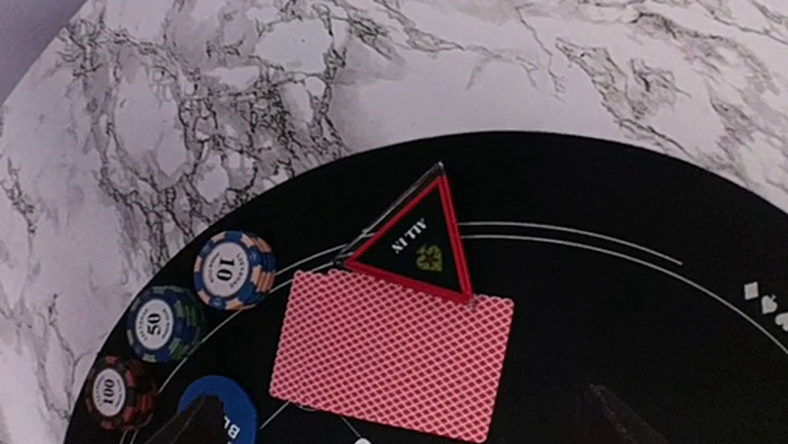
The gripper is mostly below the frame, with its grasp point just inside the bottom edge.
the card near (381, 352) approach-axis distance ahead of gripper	3.9 in.
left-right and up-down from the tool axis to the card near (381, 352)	Left: 0.3 in, down: 3.3 in.
